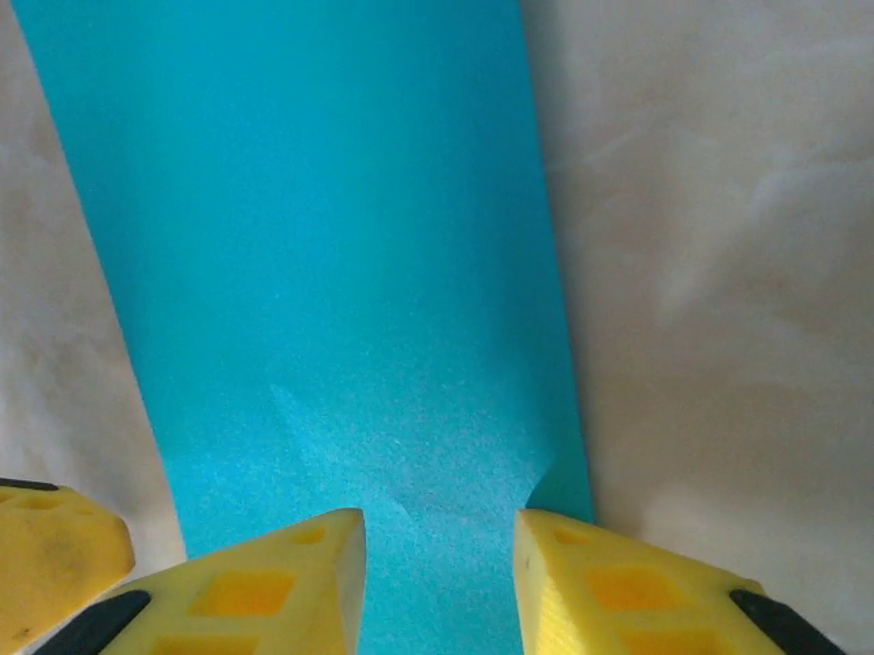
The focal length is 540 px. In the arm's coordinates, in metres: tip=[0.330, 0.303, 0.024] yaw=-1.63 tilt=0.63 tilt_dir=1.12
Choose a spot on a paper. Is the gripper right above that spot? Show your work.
Paper: pixel (329, 246)
Going straight down, the gripper lands at: (473, 506)
Offset right in the image ≈ -0.033 m
Offset up in the image ≈ 0.049 m
Image right, in the arm's axes = (cos(yaw), sin(yaw)) = (cos(-1.63), sin(-1.63)) = (-0.059, -0.998)
Image up, in the arm's axes = (-sin(yaw), cos(yaw)) = (0.998, -0.059)
Move = offset right × image right + offset up × image up = -0.033 × (-0.059, -0.998) + 0.049 × (0.998, -0.059) = (0.051, 0.030) m
Goal = tip + move = (0.330, 0.303) + (0.051, 0.030) = (0.381, 0.333) m
Distance to move = √(0.051² + 0.030²) = 0.059 m
Lined up (within 0.02 m)? 0.059 ≥ 0.02, so no
